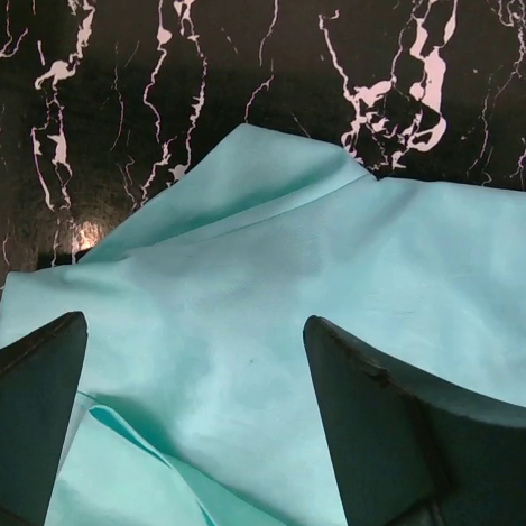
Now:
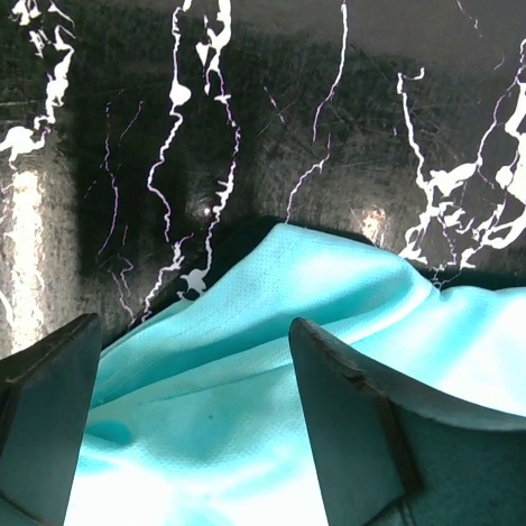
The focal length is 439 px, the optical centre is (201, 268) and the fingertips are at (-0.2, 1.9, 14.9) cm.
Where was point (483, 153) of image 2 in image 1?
[396, 72]
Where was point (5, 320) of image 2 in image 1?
[44, 202]
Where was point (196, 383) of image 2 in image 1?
[180, 242]
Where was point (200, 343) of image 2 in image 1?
[182, 219]
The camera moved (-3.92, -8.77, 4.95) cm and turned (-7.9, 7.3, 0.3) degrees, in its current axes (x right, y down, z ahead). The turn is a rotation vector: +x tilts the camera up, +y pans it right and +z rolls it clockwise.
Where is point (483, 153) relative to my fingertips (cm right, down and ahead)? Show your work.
Match in image 1: (396, 72)
Lens distortion: small
Without the rotation = (396, 72) rotated by (7.9, -7.3, -0.3) degrees = (343, 5)
Parallax in y = 5 - 153 = -148 px
Pixels from centre = 5 - 268 = -263 px
Depth = (focal length * move down - pixels from centre * move ahead) / parallax = (439 * (-8.77) - (-263) * 4.95) / (-148) = (-3850.03 - (-1301.85)) / (-148) = -2548.18 / (-148) = 17.2 cm
Right of the camera: about 11.2 cm
Down from the camera: about -4.6 cm
Offset = (right, down, depth) - fingertips = (11.2, -4.6, 17.2) - (-0.2, 1.9, 14.9) = (11.4, -6.5, 2.3) cm
Between the fingers? no
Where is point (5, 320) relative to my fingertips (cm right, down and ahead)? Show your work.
Match in image 1: (44, 202)
Lens distortion: small
Without the rotation = (44, 202) rotated by (7.9, -7.3, -0.3) degrees = (-29, 134)
Parallax in y = 134 - 320 = -186 px
Pixels from centre = 134 - 268 = -134 px
Depth = (focal length * move down - pixels from centre * move ahead) / parallax = (439 * (-8.77) - (-134) * 4.95) / (-186) = (-3850.03 - (-663.3)) / (-186) = -3186.73 / (-186) = 17.1 cm
Right of the camera = (x - centre x) * depth / focal length = (5 - 201) * 17.1 / 439 = -7.6 cm
Down from the camera = (y - centre y) * depth / focal length = (320 - 268) * 17.1 / 439 = 2.0 cm
Offset = (right, down, depth) - fingertips = (-7.6, 2.0, 17.1) - (-0.2, 1.9, 14.9) = (-7.4, 0.1, 2.2) cm
Between the fingers? no
